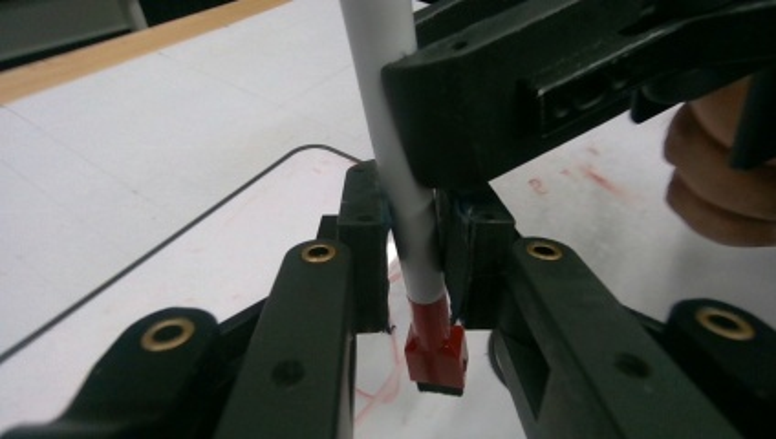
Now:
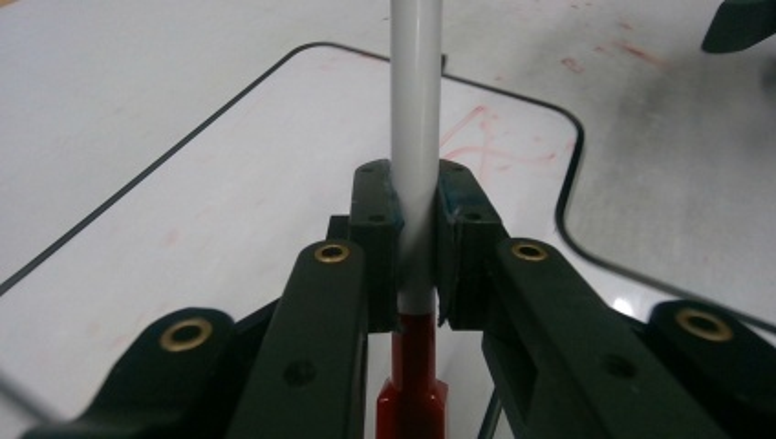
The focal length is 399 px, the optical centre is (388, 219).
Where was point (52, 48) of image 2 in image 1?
[91, 127]
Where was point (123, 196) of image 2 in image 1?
[122, 279]
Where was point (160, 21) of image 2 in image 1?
[185, 108]
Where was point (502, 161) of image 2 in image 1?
hidden
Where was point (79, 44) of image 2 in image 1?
[114, 125]
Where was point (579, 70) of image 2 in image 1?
[543, 192]
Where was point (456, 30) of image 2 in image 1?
hidden
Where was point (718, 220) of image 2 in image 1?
hidden
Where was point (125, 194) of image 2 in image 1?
[124, 277]
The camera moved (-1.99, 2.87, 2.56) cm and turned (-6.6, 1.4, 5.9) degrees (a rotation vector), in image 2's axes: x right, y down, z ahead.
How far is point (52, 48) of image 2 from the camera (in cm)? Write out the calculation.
Same point in image 1: (91, 127)
Lens distortion: small
With the camera's turn undone = (91, 127) rotated by (6.6, -1.4, -5.9) degrees = (56, 108)
Shift in y = 108 − 48 = 60 px
Pixels from centre = 108 − 219 = -111 px
Depth = (focal length × move down − pixels from centre × move ahead) ÷ shift = (399 × 2.87 − (-111) × 2.56) ÷ 60 = (1145.13 − (-284.16)) ÷ 60 = 1429.29 ÷ 60 = 23.8 cm
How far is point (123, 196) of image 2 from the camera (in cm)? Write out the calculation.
Same point in image 1: (122, 279)
Lens distortion: small
With the camera's turn undone = (122, 279) rotated by (6.6, -1.4, -5.9) degrees = (117, 261)
Shift in y = 261 − 196 = 65 px
Pixels from centre = 261 − 219 = 42 px
Depth = (focal length × move down − pixels from centre × move ahead) ÷ shift = (399 × 2.87 − 42 × 2.56) ÷ 65 = (1145.13 − 107.52) ÷ 65 = 1037.61 ÷ 65 = 16.0 cm
